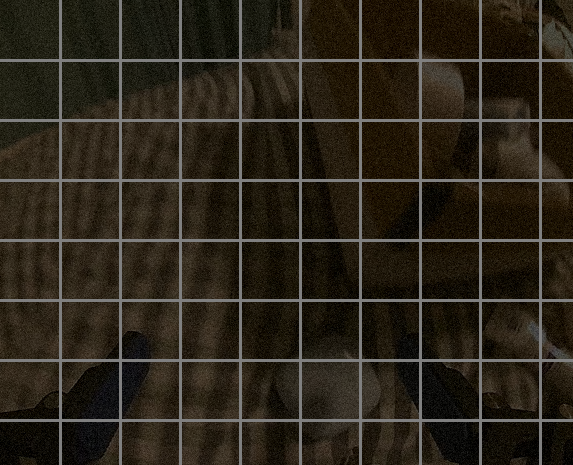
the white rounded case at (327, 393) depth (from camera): 12.6 centimeters
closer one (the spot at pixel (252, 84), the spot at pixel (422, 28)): The spot at pixel (422, 28)
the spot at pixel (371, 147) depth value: 10.6 centimeters
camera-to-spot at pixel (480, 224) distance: 8.5 centimeters
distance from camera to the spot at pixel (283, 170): 20.0 centimeters
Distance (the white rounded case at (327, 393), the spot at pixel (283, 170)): 13.6 centimeters
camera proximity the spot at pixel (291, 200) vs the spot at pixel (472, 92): The spot at pixel (291, 200)
